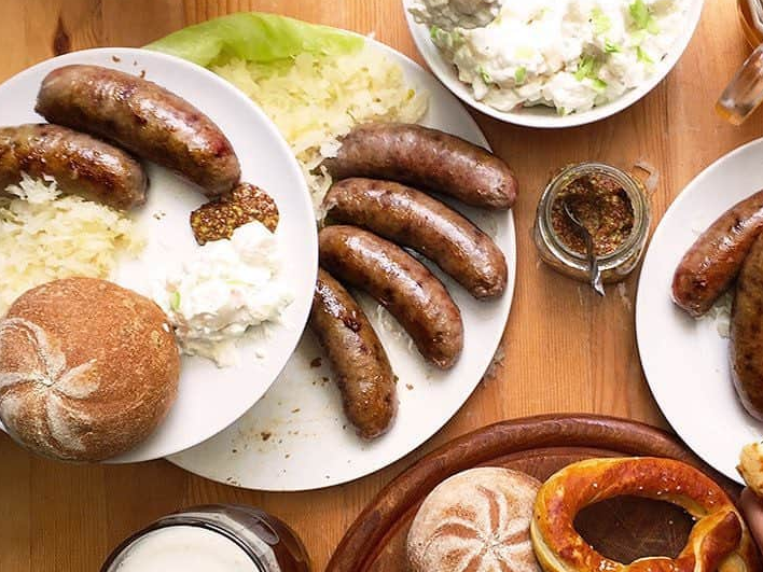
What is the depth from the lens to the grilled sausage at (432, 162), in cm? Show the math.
Opposite edges: (325, 160), (516, 197)
Real size parallel to the image plane ≈ 12.5 cm
Apparent size = sqrt((516 - 325)^2 + (197 - 160)^2) = 195 px
Focal length ≈ 1090 px
Distance = focal length * real size / apparent size = 1090 * 12.5 / 195 = 69.9 cm
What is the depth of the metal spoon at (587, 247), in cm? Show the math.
Opposite edges: (566, 202), (602, 296)
Real size parallel to the image plane ≈ 6.4 cm
Apparent size = sqrt((602 - 566)^2 + (296 - 202)^2) = 101 px
Distance = focal length * real size / apparent size = 1090 * 6.4 / 101 = 69.1 cm
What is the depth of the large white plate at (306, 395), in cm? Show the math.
Opposite edges: (422, 69), (218, 483)
Real size parallel to the image plane ≈ 30.2 cm
Apparent size = sqrt((422 - 218)^2 + (483 - 69)^2) = 462 px
Distance = focal length * real size / apparent size = 1090 * 30.2 / 462 = 71.3 cm
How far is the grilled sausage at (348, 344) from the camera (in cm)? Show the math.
Opposite edges: (319, 270), (384, 434)
Real size parallel to the image plane ≈ 11.2 cm
Apparent size = sqrt((384 - 319)^2 + (434 - 270)^2) = 176 px
Distance = focal length * real size / apparent size = 1090 * 11.2 / 176 = 69.4 cm
